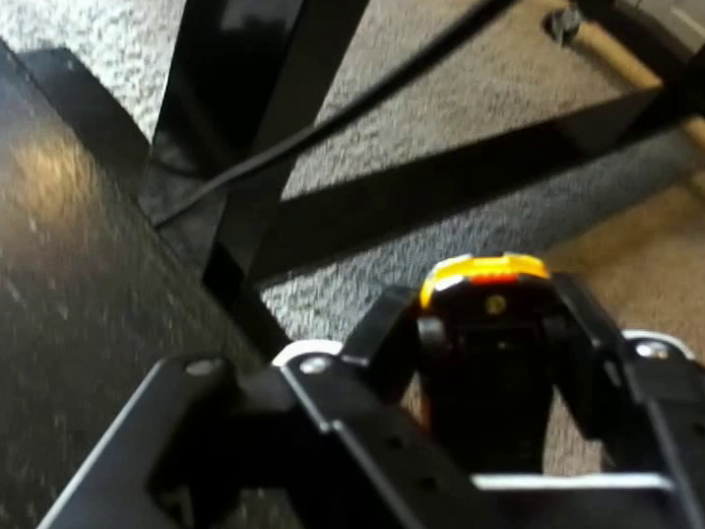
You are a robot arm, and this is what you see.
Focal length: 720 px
Q1. Could you figure out which of the point at (x=331, y=58) and the point at (x=59, y=383) is farther away? Reply in plain English.
A1. That would be the point at (x=331, y=58).

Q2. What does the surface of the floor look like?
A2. It looks like a short, speckled carpet in greyish and tan tones.

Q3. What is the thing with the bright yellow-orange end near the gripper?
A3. It is a mostly black object with a yellow-orange end and a bit of red, held between the gripper's fingers, but what it is exactly isn't clear.

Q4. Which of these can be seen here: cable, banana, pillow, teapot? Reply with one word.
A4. Cable

Q5. Give me the range from the camera to the point at (x=623, y=153). Roughly is fine. Reply in plain English.
A5. It's 1282 mm away.

Q6. Which object has the greater depth, the point at (x=683, y=265) or the point at (x=512, y=284)? Reply in plain English.
A6. The point at (x=683, y=265) is further away.

Q7. distance camera the spot near (x=493, y=297)
Roughly is fine. Reply in plain English.
A7. Depth: 155 mm.

